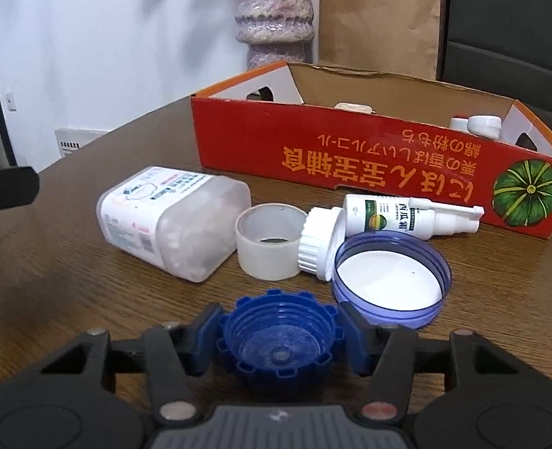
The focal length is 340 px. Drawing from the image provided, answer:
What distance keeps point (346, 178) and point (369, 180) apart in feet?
0.060

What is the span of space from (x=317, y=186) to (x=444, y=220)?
113 mm

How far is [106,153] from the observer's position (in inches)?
14.57

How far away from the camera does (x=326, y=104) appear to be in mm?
461

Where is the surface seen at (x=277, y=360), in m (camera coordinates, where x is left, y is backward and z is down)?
(-0.001, -0.121, 0.051)

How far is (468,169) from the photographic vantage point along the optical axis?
219 millimetres

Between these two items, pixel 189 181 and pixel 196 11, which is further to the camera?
pixel 196 11

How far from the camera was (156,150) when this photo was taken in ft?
1.205

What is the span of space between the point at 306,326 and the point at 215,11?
693 millimetres

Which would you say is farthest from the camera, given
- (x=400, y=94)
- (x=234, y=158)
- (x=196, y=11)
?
(x=196, y=11)

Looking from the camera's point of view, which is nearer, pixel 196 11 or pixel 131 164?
pixel 131 164

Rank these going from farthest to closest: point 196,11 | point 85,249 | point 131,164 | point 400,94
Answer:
point 196,11
point 400,94
point 131,164
point 85,249

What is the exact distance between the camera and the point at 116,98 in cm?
84.4

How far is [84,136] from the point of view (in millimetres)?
973

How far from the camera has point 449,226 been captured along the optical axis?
205 millimetres

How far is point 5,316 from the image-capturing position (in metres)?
0.164

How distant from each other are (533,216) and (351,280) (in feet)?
0.544

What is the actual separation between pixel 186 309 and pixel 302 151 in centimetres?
15.4

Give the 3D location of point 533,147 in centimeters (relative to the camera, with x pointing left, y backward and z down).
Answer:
(-25.5, -26.4, -7.7)

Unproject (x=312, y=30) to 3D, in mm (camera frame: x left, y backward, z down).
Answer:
(-60, -505, -324)

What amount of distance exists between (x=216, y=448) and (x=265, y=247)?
137 millimetres

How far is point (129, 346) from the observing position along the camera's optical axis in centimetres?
8.9

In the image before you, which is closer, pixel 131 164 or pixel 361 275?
pixel 361 275
